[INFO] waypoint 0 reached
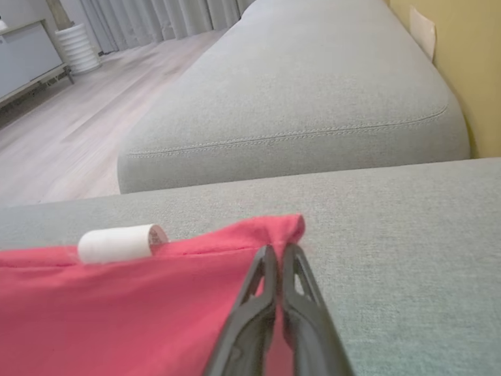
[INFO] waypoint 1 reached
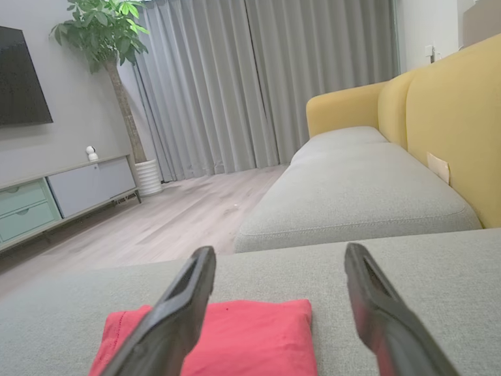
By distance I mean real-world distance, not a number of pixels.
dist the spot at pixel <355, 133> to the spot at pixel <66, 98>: 259.9 centimeters.
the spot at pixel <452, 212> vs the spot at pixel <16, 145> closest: The spot at pixel <452, 212>.
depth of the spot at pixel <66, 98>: 314.7 centimeters.
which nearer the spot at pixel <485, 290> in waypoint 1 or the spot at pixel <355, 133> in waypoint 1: The spot at pixel <485, 290> in waypoint 1.
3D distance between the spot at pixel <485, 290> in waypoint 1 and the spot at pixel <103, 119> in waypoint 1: 379.4 centimeters.
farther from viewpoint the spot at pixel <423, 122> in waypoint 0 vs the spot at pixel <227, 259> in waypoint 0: The spot at pixel <423, 122> in waypoint 0.
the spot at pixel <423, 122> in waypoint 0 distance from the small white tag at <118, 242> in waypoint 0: 42.5 centimeters.
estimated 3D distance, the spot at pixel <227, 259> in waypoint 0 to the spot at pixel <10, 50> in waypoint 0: 292.7 centimeters.
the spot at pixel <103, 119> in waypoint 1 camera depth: 355.9 centimeters.
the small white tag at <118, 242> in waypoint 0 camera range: 10.6 centimeters.
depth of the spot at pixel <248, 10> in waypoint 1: 369.4 centimeters.
